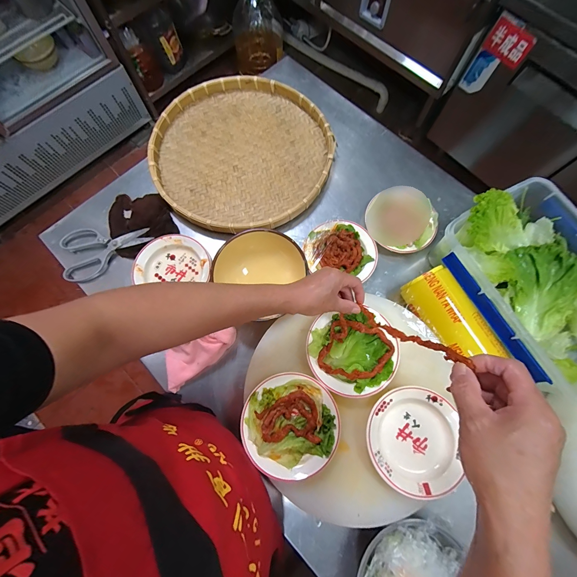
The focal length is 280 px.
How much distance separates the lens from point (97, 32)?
1095mm

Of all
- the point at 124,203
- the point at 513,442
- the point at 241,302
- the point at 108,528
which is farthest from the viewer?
the point at 124,203

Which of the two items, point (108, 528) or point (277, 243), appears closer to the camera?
point (108, 528)

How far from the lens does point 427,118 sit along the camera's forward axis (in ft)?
4.57

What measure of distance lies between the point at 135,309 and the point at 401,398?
1.351 ft

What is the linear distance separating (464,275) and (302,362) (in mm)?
335

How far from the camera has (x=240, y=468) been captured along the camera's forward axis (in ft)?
1.21

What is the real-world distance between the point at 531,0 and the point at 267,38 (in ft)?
3.58

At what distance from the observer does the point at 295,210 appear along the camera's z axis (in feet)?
2.00

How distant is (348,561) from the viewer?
18.37 inches

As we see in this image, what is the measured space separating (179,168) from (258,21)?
1145mm

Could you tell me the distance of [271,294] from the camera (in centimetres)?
37.0

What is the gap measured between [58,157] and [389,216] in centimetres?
151.1

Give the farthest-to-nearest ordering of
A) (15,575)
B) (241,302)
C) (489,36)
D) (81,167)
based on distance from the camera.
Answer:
(81,167) > (489,36) > (241,302) > (15,575)

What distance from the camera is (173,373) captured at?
535 millimetres

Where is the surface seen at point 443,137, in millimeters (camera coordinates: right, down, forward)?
(767, -746, 1370)

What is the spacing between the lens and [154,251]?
574 millimetres

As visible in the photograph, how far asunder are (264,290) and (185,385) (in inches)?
11.84

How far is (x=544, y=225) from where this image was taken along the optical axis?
1.705 feet

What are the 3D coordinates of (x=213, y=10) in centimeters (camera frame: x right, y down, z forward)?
(-39.3, -145.1, 144.6)

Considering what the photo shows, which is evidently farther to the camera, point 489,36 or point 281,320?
point 489,36

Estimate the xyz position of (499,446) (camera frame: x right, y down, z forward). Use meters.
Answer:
(0.156, 0.117, 0.205)
